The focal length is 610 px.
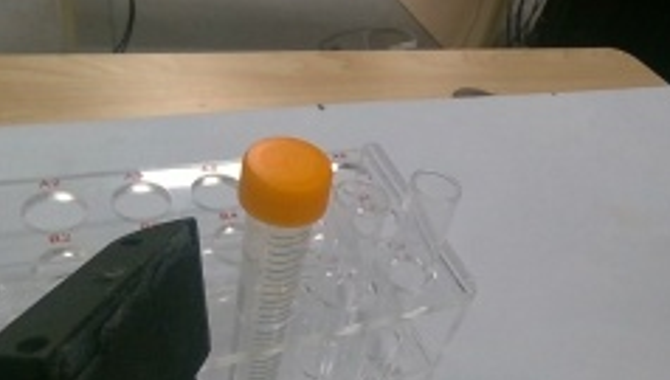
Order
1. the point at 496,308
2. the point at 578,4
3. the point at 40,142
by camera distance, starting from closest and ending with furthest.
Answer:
the point at 496,308 < the point at 40,142 < the point at 578,4

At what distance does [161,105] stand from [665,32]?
3.788ft

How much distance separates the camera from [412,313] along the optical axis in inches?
7.30

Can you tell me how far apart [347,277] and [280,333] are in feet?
0.094

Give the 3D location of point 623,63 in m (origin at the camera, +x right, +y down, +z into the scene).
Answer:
(0.294, -0.129, 0.603)

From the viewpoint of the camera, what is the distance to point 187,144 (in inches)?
13.32

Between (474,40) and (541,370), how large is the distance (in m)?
1.768

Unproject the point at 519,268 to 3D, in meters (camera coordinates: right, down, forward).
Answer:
(0.097, 0.041, 0.311)

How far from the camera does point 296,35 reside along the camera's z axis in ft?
6.488

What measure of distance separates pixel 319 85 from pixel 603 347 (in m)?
0.268

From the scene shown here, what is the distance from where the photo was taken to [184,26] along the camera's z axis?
6.142ft

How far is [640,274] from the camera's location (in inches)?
12.81

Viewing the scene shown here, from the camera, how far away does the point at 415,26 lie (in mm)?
2221

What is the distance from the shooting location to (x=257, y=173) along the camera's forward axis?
5.45 inches

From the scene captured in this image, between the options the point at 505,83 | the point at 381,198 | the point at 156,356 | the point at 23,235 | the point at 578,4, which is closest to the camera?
the point at 156,356

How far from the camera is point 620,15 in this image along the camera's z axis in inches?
51.94

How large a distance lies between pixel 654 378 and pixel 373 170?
17.1 cm

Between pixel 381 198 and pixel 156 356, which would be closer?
pixel 156 356

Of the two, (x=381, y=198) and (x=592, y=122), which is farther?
(x=592, y=122)

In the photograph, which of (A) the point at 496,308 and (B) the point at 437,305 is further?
(A) the point at 496,308

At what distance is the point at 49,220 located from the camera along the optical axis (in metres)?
0.186

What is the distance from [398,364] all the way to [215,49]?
5.759ft

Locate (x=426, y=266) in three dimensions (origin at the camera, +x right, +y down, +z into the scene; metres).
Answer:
(0.030, 0.025, 0.197)
